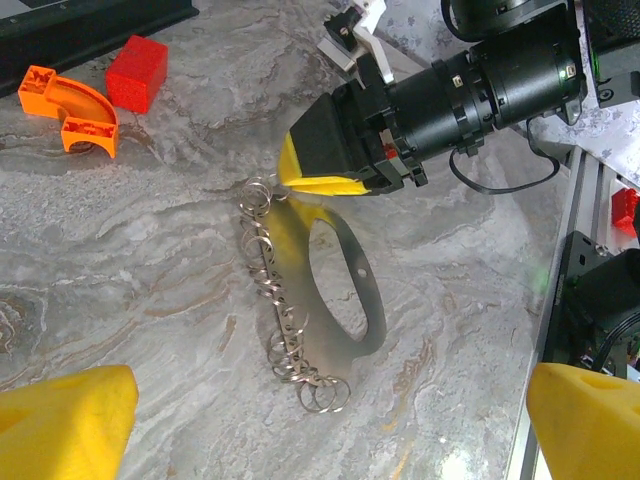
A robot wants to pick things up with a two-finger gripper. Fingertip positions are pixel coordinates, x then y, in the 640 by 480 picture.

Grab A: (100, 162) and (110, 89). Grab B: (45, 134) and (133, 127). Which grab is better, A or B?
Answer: B

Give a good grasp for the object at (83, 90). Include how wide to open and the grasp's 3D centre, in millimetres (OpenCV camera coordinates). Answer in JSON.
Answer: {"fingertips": [[9, 99], [132, 134]], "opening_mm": 83, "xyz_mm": [-185, -90, 285]}

